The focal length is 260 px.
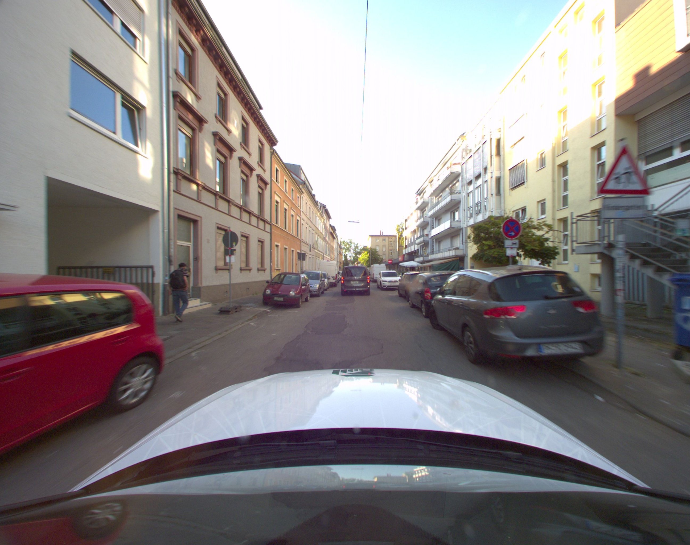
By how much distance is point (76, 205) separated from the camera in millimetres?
7650

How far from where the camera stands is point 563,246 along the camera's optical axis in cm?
1348

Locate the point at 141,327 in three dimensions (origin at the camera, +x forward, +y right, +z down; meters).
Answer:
(3.06, -2.47, 0.67)

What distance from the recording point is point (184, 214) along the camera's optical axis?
9.29 meters

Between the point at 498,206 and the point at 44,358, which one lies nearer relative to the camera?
the point at 44,358

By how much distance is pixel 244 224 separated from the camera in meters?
14.3

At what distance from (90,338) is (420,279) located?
8673 mm

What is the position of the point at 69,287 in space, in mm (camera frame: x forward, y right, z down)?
(2477, -2694, 159)

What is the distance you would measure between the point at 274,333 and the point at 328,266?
1893 centimetres

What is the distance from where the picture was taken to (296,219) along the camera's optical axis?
89.0ft

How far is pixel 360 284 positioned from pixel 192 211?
9.37 m

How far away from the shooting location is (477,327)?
159 inches

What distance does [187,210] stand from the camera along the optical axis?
9.46m

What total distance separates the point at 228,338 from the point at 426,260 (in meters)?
32.4

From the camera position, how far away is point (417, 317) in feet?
28.8

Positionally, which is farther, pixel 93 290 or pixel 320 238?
pixel 320 238

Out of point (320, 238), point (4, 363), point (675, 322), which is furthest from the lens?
point (320, 238)

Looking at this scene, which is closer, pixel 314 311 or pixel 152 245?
pixel 152 245

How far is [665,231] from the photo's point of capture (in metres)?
6.06

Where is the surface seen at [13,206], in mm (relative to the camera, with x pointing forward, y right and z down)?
(4634, -6029, -1140)

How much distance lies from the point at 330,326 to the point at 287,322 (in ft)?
5.34

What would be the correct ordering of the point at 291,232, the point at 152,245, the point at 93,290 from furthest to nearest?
the point at 291,232, the point at 152,245, the point at 93,290

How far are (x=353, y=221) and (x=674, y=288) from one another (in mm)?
26439
